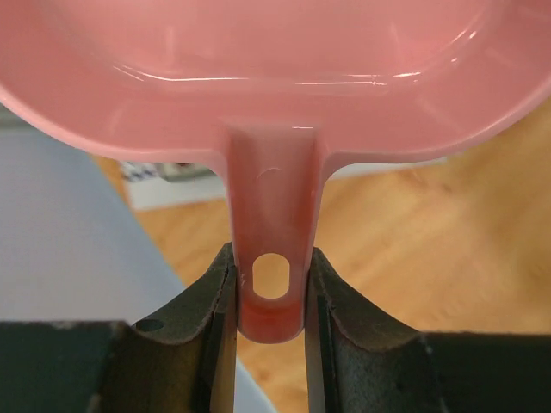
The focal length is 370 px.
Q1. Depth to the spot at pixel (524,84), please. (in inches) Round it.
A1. It's about 3 in away.

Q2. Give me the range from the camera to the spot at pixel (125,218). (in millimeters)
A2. Roughly 544 mm.

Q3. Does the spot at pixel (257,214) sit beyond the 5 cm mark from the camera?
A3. Yes.

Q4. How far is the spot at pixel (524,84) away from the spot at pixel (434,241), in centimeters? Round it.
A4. Estimated: 26 cm.

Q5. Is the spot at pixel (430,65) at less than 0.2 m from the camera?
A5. Yes.

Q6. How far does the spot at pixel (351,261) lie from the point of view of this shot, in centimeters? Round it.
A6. Estimated at 38 cm.

